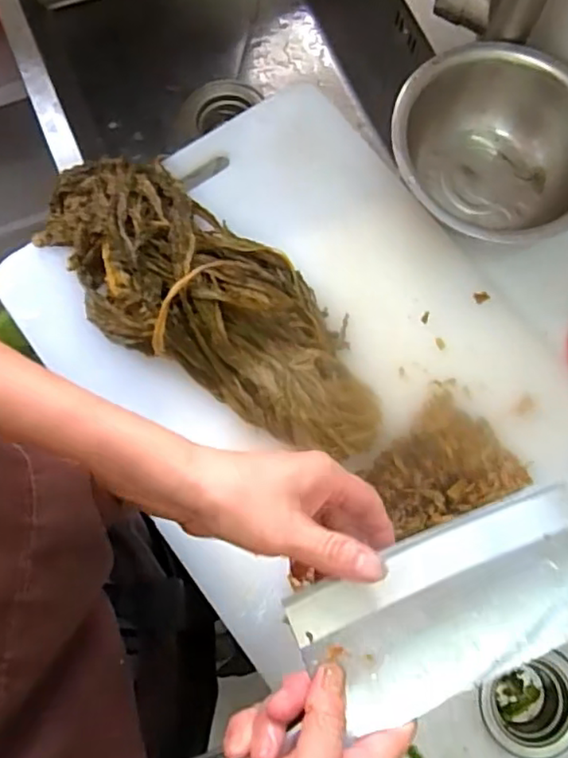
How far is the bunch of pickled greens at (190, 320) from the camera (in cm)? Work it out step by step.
Endpoints: (54, 192), (379, 432)
Actual size ≈ 31.6 cm
Size in pixels = sqrt((379 - 54)^2 + (432 - 192)^2) = 404 px
Focal length ≈ 610 px
Distance from the camera = focal length * actual size / size in pixels = 610 * 31.6 / 404 = 47.7 cm
